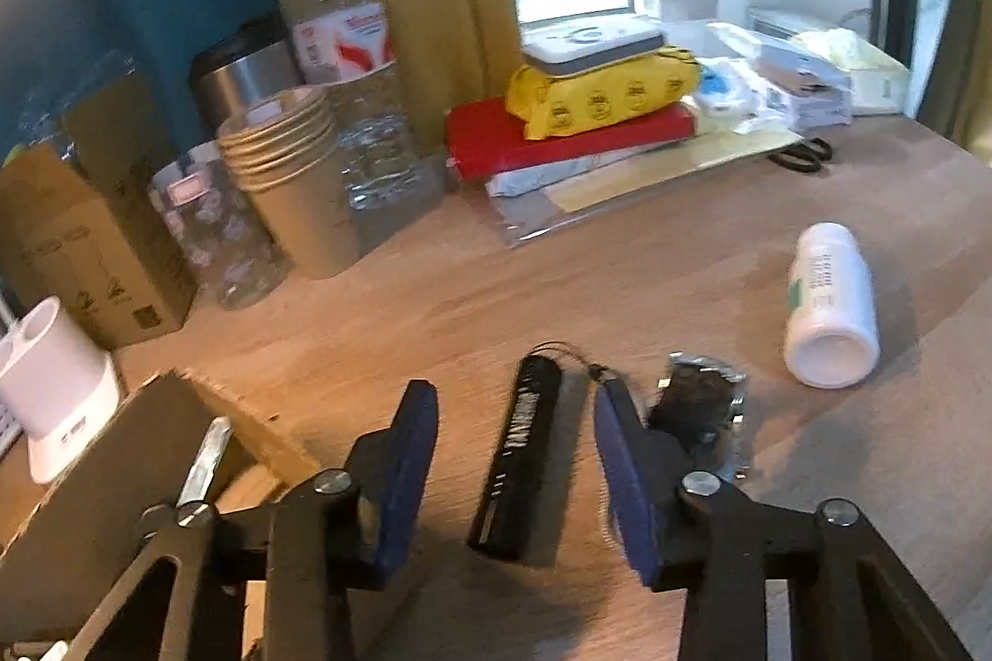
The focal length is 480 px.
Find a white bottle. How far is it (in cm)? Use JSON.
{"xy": [830, 309], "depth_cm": 16.1}
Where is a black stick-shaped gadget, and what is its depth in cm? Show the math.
Pixel: (522, 457)
Opposite edges: (496, 443), (549, 458)
Size in the image = √((549 − 496)² + (458 − 443)²) = 55 px
Physical size ≈ 2.1 cm
Distance from the camera = focal length × physical size / size in the image = 480 × 2.1 / 55 = 18.3 cm
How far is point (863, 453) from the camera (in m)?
0.148
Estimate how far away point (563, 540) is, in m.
0.155
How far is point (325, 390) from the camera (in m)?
0.231
